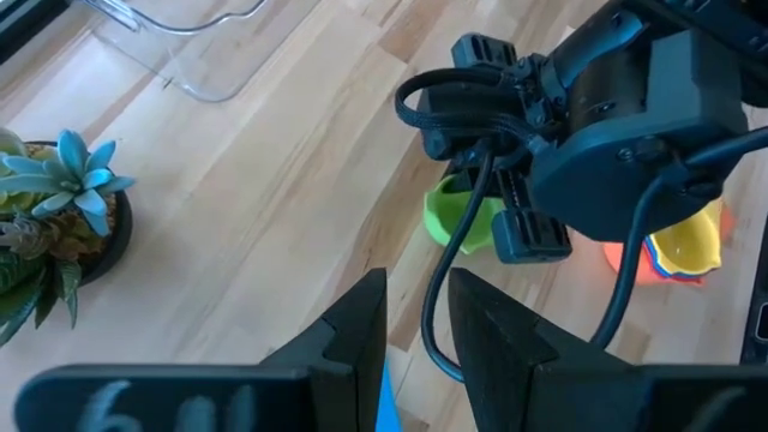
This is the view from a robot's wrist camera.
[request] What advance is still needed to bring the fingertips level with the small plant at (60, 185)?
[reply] I'd say 11.6 cm.
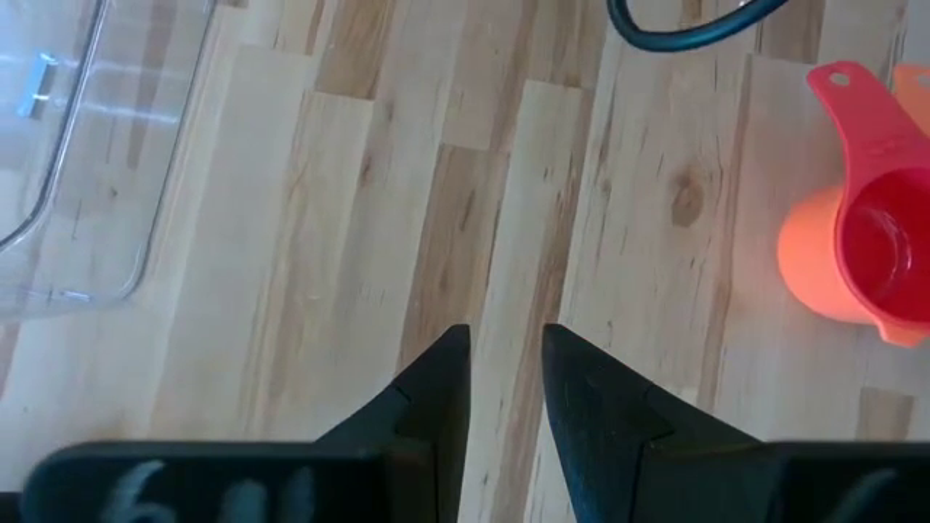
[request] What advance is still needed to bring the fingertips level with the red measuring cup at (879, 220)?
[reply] I'd say 16.6 cm.
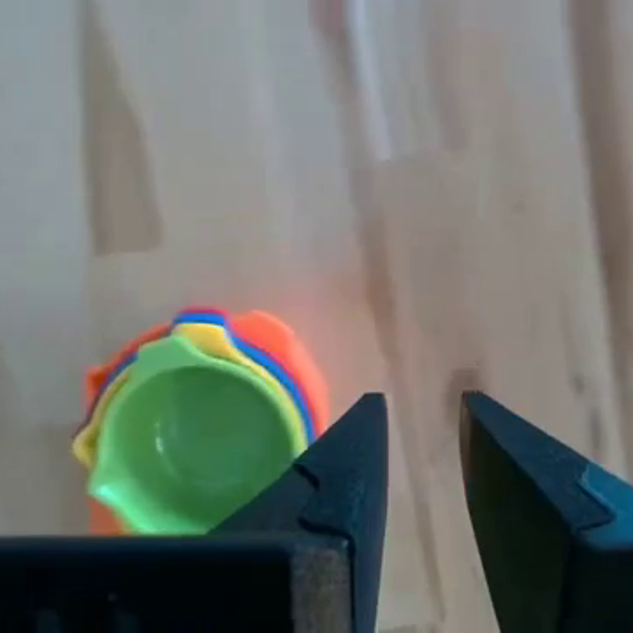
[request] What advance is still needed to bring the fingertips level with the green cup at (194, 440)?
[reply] I'd say 7.3 cm.
